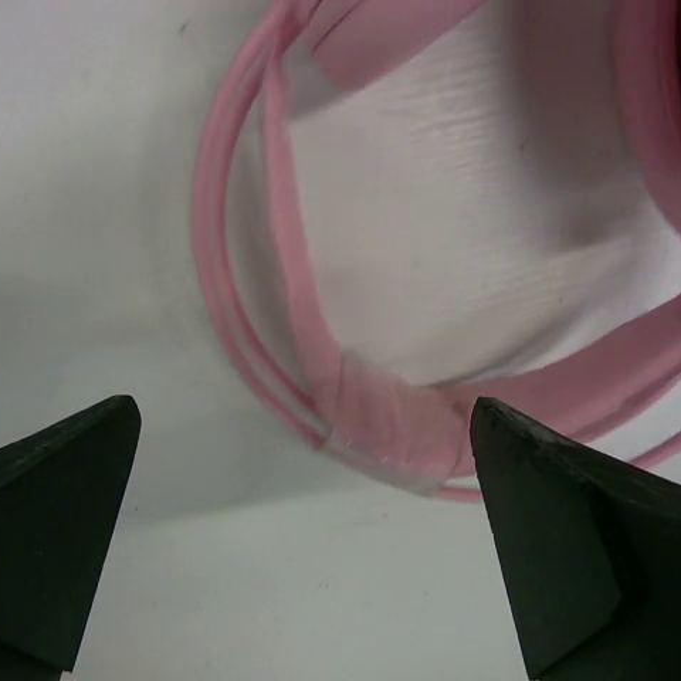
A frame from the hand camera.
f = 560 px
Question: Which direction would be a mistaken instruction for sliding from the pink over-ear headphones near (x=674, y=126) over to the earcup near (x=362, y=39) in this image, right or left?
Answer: right

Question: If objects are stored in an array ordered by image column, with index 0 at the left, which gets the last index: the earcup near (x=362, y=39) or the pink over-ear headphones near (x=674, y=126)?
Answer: the pink over-ear headphones

